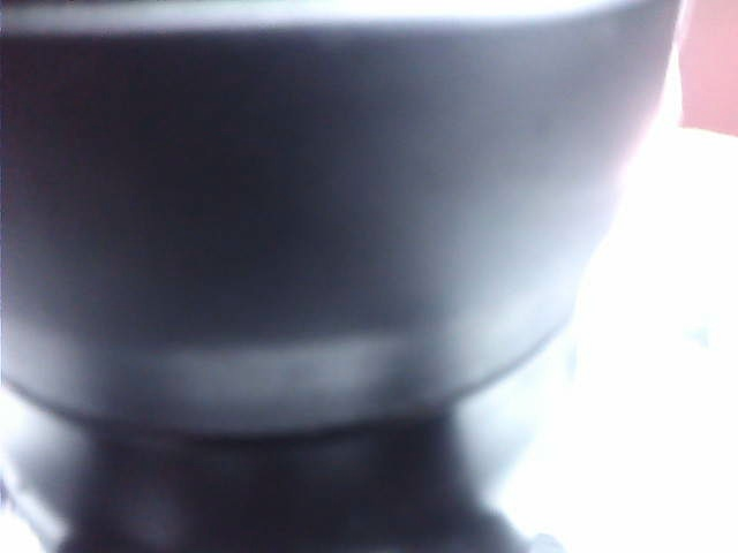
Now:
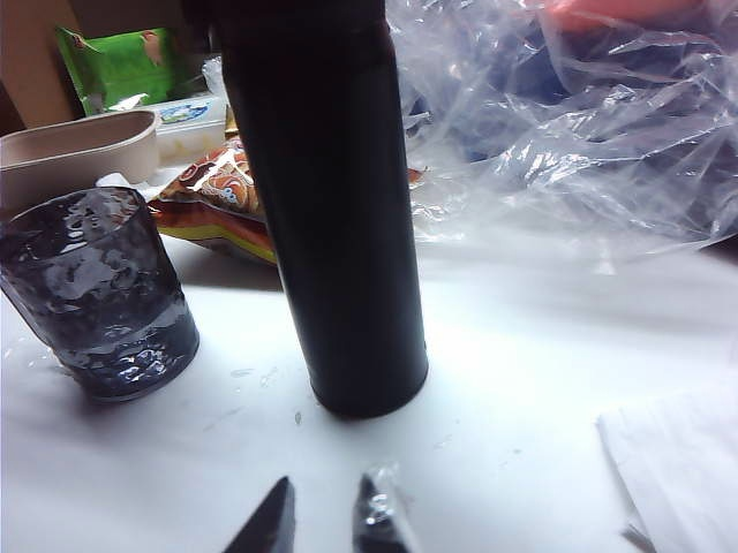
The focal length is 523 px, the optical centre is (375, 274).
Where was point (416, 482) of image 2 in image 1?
out of view
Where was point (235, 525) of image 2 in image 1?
out of view
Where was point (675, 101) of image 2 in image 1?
out of view
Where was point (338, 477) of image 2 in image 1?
out of view
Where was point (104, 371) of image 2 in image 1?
out of view
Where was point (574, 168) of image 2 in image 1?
out of view
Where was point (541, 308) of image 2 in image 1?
out of view
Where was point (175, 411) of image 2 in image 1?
out of view
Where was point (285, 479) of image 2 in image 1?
out of view
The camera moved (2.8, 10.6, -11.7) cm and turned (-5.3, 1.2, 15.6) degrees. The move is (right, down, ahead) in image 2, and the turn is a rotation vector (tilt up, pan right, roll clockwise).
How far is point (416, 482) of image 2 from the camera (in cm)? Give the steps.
Same point in image 1: out of view, so can't triangulate
Depth by eye ≈ 23.4 cm
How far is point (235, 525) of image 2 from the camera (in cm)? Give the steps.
Same point in image 1: out of view, so can't triangulate
Depth by eye ≈ 22.8 cm
